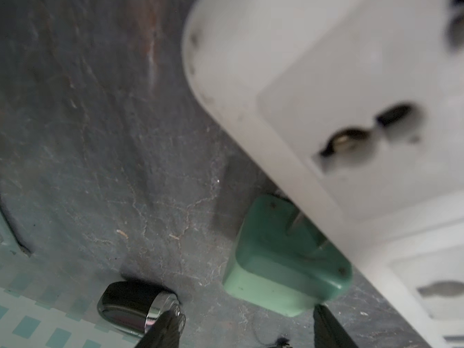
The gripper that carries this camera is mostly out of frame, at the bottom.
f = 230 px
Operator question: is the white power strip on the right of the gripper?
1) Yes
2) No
1
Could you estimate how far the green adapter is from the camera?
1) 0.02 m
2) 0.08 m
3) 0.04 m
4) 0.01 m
2
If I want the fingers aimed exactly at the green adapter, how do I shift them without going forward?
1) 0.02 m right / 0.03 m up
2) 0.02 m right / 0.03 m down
1
